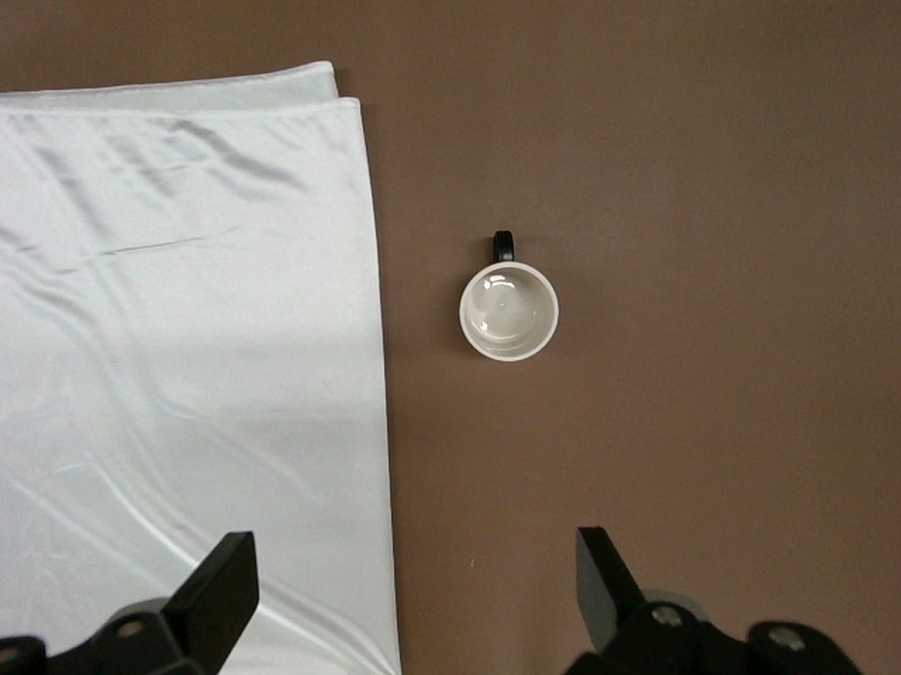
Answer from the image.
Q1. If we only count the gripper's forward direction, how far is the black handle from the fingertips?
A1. ~405 mm

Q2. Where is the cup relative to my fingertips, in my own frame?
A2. 75 mm to the right, 49 mm up and 440 mm forward

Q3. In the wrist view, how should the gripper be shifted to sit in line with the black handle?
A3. 63 mm to the right and 117 mm up

